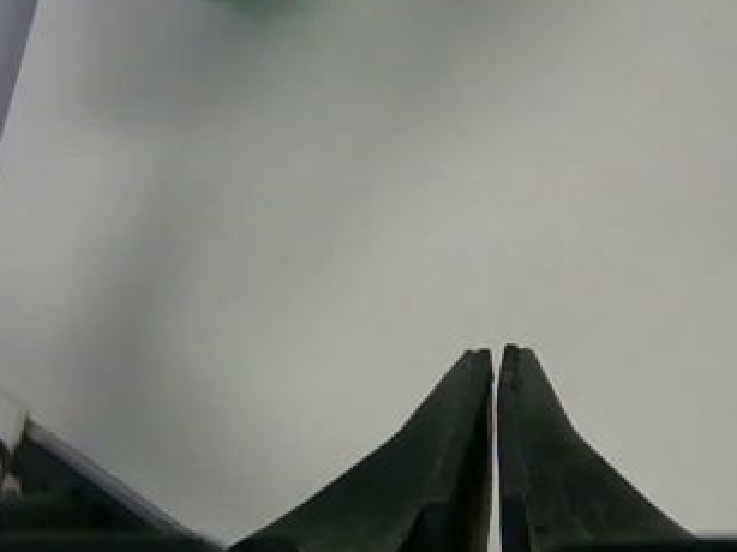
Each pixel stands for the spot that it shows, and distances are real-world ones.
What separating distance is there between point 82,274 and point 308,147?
23.2cm

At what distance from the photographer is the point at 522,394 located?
119 mm

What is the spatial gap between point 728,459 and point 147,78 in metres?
0.474

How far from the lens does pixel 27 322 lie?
2.393ft

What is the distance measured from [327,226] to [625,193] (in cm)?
18.1

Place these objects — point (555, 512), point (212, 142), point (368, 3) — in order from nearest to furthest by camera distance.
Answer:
point (555, 512), point (368, 3), point (212, 142)

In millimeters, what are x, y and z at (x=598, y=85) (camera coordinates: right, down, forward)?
(99, -82, 397)

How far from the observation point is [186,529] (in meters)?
0.557

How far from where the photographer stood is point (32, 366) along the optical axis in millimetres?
714

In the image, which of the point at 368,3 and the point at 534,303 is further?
the point at 368,3

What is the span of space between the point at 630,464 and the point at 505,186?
0.137m

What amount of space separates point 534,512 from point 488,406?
0.037 meters

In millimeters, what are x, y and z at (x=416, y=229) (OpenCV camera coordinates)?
(24, -23, 463)

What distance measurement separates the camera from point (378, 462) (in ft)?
0.328

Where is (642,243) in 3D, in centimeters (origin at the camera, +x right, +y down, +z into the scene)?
(11.0, -1.3, 37.0)

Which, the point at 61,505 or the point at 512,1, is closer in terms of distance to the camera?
the point at 512,1

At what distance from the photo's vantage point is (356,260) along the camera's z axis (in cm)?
49.1

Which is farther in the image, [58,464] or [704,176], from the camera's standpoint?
[58,464]

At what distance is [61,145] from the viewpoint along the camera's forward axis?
0.735 meters

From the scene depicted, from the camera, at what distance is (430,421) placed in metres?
0.112

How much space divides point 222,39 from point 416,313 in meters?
0.250

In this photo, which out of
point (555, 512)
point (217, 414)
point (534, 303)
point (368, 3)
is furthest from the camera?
point (217, 414)

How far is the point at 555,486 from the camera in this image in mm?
89
